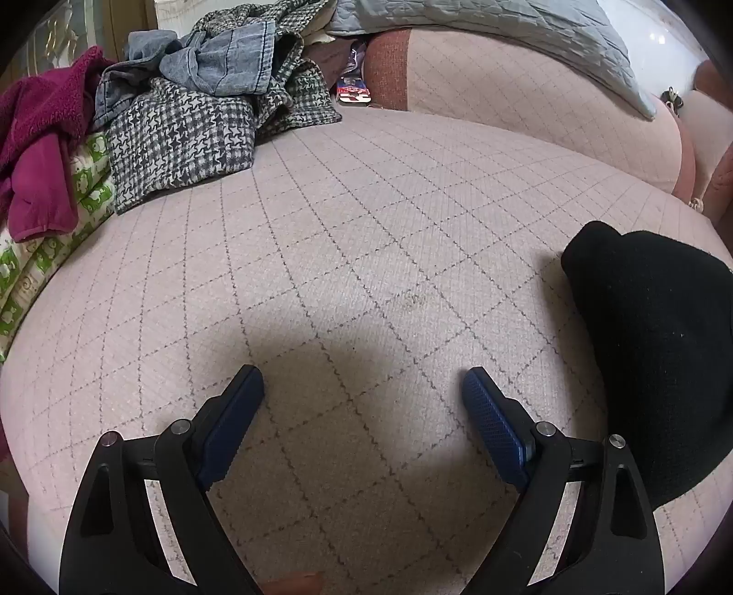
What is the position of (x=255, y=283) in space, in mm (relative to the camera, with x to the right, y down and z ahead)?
(-57, -8, 143)

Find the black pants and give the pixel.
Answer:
[656,338]

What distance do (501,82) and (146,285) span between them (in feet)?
1.841

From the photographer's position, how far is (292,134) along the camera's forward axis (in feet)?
1.036

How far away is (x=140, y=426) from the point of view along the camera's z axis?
3.60 inches

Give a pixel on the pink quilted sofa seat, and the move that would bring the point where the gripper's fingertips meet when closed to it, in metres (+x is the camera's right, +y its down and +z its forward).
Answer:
(357, 256), offset (-0.003, -0.058, 0.022)

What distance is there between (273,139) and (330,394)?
0.335 meters

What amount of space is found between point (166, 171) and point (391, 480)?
0.331 meters

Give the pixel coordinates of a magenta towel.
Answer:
(36, 136)

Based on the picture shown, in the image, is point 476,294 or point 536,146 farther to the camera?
point 536,146

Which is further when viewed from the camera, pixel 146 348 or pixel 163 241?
pixel 163 241

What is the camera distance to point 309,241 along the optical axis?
0.163 metres

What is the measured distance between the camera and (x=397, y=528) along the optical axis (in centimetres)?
7.1

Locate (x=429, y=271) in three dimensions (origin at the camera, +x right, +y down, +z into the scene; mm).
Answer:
(35, -15, 143)

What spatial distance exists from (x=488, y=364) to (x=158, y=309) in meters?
0.176

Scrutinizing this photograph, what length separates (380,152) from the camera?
0.253 m

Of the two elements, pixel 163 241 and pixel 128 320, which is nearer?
pixel 128 320

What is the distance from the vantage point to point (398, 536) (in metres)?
0.069

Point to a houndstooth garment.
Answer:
[183, 136]

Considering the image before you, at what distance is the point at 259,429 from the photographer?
96 millimetres

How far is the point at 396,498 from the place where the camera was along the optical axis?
7.9 centimetres
